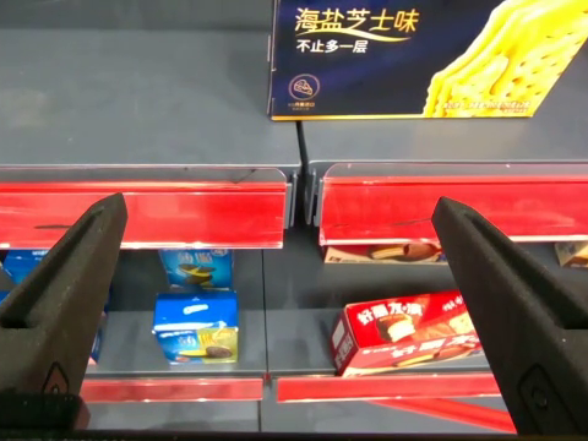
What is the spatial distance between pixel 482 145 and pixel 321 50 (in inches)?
4.11

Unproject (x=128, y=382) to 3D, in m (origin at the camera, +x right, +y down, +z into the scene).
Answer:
(-0.229, 0.224, 0.529)

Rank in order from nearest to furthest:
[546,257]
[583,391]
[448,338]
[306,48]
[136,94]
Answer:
[583,391], [306,48], [136,94], [448,338], [546,257]

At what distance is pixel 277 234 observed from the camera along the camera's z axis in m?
0.225

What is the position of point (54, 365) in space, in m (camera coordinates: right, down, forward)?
(-0.047, 0.028, 0.074)

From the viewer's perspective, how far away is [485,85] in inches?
8.92

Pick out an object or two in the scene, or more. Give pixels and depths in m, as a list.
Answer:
- red shelf rails (74, 195): 0.201 m
- dark cracker box (428, 55): 0.209 m

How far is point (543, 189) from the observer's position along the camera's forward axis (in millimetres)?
225

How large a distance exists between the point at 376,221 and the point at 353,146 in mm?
43

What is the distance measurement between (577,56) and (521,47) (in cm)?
11.3

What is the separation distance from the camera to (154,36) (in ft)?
0.914

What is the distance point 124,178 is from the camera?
0.682ft

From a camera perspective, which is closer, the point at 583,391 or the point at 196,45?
the point at 583,391

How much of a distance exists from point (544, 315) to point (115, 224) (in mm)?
106

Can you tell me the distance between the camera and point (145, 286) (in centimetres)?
61.0

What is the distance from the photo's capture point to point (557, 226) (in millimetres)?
238

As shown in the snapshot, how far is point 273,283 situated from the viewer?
2.097 ft

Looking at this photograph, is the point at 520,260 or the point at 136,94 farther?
the point at 136,94
